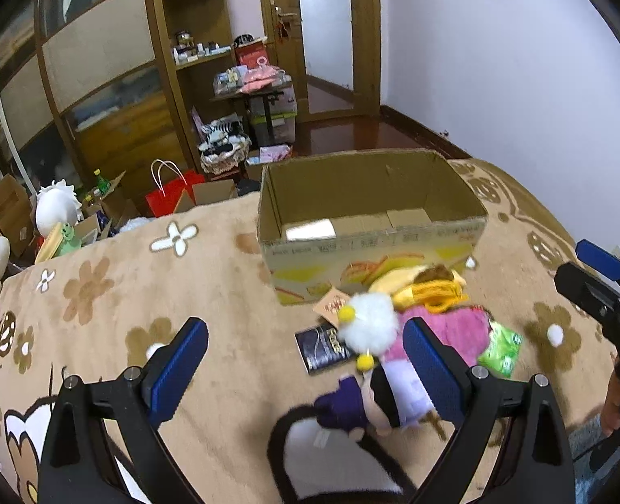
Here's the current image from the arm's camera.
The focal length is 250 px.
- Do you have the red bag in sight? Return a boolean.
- True
